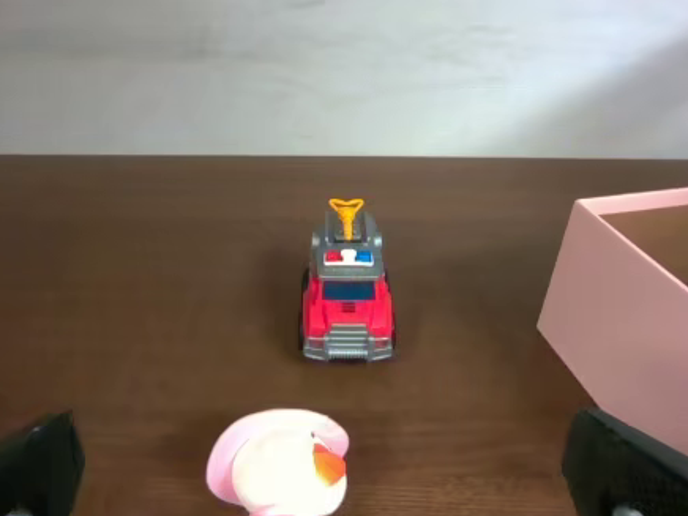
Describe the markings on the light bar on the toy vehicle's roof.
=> The light bar is red on one side and blue on the other, with white in the middle.
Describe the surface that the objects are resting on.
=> A dark brown tabletop
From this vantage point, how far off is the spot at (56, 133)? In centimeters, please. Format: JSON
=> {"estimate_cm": 61.5}
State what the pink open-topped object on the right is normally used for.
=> Holding or storing things
